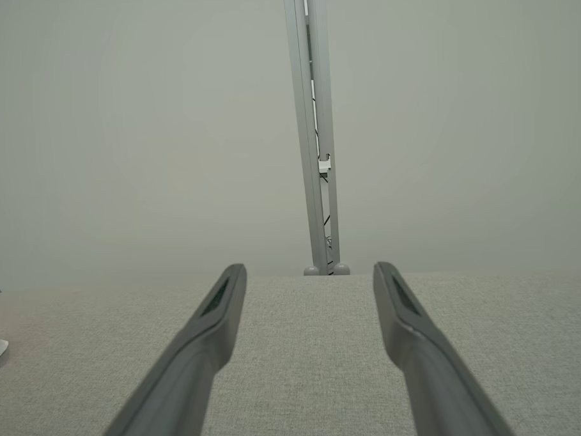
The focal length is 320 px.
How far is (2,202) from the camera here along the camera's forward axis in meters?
0.816

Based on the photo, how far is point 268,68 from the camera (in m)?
0.646

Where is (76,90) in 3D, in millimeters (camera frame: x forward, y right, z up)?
(708, -461, 274)

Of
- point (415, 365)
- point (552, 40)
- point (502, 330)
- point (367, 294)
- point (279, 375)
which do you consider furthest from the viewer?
point (552, 40)

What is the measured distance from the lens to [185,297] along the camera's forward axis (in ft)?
1.428

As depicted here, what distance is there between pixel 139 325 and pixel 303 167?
1.471 ft

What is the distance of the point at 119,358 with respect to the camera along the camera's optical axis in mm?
316

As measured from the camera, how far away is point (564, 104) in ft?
1.879

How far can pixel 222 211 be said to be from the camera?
0.740 m

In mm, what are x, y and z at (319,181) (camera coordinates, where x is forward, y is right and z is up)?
(698, 65, 81)

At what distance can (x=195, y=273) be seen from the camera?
79.5 centimetres

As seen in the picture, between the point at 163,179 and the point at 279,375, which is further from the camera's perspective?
the point at 163,179

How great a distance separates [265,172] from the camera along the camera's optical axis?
0.703 m

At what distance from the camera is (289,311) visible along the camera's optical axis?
0.368m

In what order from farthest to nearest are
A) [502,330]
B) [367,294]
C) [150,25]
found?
[150,25] → [367,294] → [502,330]

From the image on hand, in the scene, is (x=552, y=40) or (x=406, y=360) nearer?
(x=406, y=360)

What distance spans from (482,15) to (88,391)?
79.4 centimetres

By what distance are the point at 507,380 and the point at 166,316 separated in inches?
14.44

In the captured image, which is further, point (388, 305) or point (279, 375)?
point (279, 375)

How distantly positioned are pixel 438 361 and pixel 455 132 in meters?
0.660

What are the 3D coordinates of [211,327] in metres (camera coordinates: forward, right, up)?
(0.081, -0.021, -0.028)

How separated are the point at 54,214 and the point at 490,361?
3.126 feet
